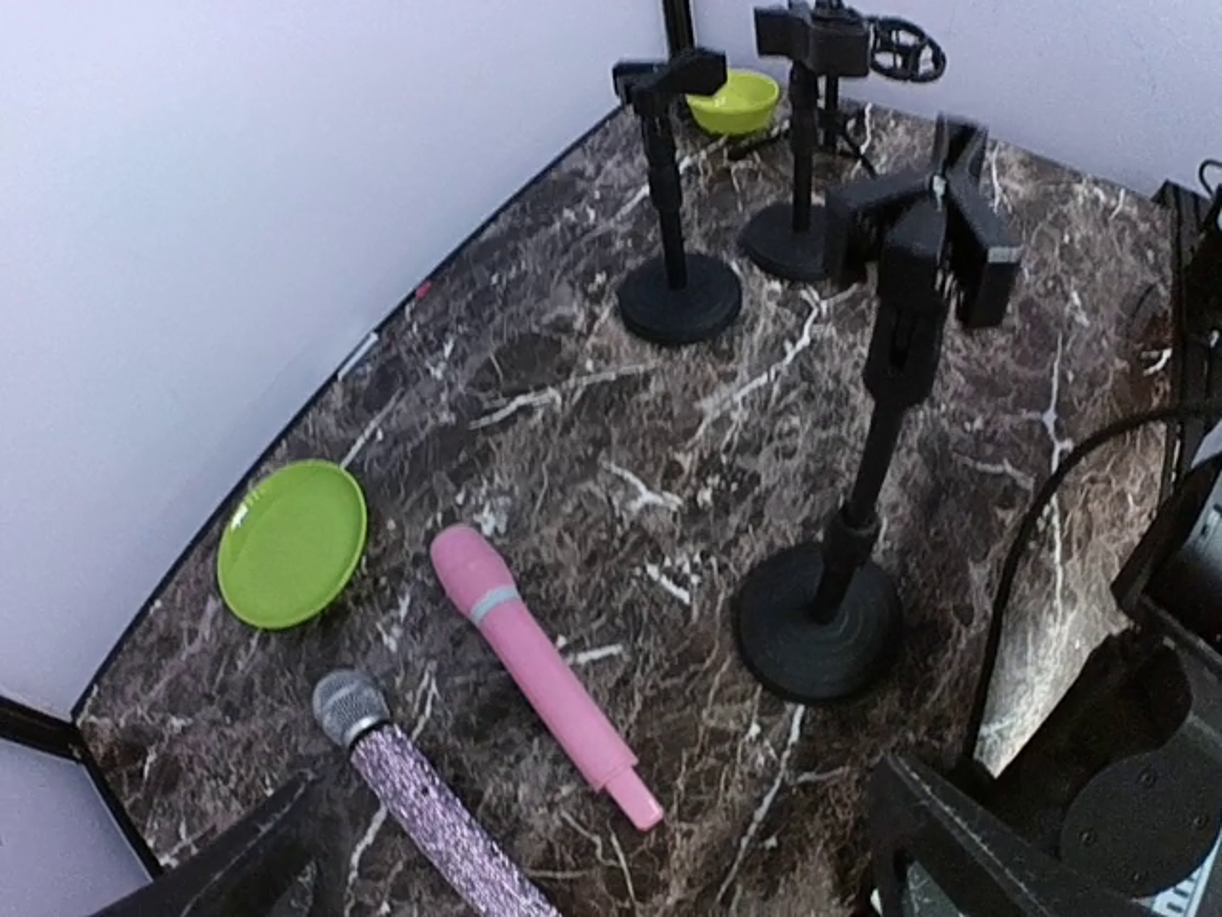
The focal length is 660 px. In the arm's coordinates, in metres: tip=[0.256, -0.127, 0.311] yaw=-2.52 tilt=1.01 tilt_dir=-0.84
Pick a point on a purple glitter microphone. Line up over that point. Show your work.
Purple glitter microphone: pixel (350, 705)
Where the gripper would land: (698, 831)
Offset right in the picture ≈ -0.212 m
Offset up in the picture ≈ 0.073 m
Picture right, in the arm's axes = (cos(yaw), sin(yaw)) = (cos(-2.52), sin(-2.52)) = (-0.813, -0.582)
Picture up, in the arm's axes = (-sin(yaw), cos(yaw)) = (0.582, -0.813)
Move = offset right × picture right + offset up × picture up = -0.212 × (-0.813, -0.582) + 0.073 × (0.582, -0.813) = (0.215, 0.064) m
Target = tip + move = (0.256, -0.127) + (0.215, 0.064) = (0.471, -0.063) m
Distance to move = √(0.215² + 0.064²) = 0.224 m
Lined up before moving (within 0.02 m)? 0.224 ≥ 0.02, so no
